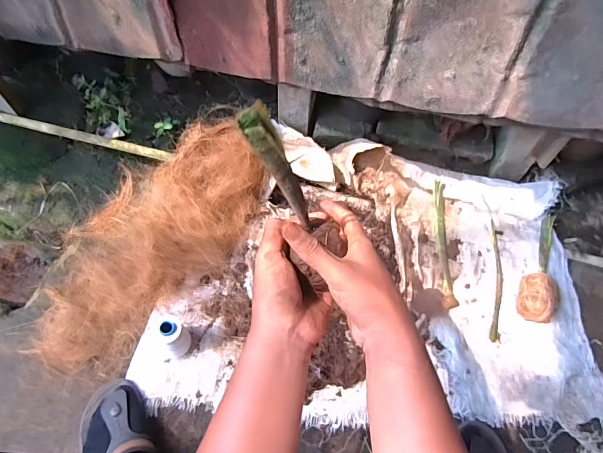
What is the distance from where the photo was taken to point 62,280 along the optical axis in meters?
0.764

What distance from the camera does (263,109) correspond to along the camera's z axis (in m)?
0.272

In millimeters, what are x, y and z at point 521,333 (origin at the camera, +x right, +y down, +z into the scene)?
(434, 210, 759)

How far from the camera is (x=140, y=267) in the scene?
0.715 m

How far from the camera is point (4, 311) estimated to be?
2.563 feet

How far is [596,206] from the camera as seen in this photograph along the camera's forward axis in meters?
0.896

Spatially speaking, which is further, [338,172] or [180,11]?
[338,172]

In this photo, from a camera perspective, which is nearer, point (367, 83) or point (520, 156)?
point (367, 83)

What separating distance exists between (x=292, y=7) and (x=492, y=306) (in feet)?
2.209

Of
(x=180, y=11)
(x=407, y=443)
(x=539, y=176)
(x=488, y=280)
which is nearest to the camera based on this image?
(x=407, y=443)

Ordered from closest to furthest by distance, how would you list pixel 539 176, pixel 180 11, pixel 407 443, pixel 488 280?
pixel 407 443 < pixel 180 11 < pixel 488 280 < pixel 539 176

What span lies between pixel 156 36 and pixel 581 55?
27.84 inches

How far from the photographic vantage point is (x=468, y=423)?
2.219 ft

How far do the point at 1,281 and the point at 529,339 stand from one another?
118.5 cm

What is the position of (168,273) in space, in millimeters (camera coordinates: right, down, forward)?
(-251, 89, 730)

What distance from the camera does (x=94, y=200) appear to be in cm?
86.1

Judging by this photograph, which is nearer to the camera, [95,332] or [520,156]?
[95,332]

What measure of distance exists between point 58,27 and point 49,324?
556 millimetres

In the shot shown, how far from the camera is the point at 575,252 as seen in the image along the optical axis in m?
0.838

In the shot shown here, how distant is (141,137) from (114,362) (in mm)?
531

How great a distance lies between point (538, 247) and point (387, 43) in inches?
21.77

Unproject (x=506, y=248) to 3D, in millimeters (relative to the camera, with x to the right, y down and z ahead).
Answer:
(452, 48, 849)

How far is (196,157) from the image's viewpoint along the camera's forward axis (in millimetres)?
762
